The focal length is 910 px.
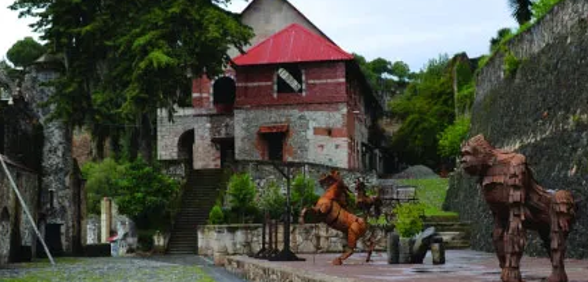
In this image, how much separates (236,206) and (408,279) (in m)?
21.3

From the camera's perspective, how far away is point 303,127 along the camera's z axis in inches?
1740

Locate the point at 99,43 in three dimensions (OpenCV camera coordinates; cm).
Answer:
(-765, -380, 3626)

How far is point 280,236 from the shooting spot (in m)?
24.4

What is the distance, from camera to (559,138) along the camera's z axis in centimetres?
1943

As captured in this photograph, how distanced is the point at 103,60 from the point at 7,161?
9.62 metres

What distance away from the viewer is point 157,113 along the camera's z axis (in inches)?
1752

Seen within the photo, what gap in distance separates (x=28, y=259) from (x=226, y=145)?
724 inches

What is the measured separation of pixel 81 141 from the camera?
5465cm

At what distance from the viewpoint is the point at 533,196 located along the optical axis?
792 cm

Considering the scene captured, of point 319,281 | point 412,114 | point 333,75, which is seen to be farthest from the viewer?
point 412,114

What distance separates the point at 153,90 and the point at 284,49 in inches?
475

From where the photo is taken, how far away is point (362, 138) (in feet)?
165

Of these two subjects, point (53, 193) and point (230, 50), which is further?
point (230, 50)

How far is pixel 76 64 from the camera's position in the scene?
36.7 m

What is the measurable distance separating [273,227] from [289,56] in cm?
2572

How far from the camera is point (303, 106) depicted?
44.3 m

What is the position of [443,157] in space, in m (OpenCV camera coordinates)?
(8.67, 0.97, 52.76)

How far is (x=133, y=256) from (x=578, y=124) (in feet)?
56.6

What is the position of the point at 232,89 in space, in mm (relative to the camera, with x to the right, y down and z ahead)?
(-3086, -2556, 45944)

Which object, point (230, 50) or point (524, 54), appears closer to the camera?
point (524, 54)

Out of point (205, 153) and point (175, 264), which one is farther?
point (205, 153)

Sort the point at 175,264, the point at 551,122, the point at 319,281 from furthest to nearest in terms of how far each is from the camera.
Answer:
the point at 175,264, the point at 551,122, the point at 319,281
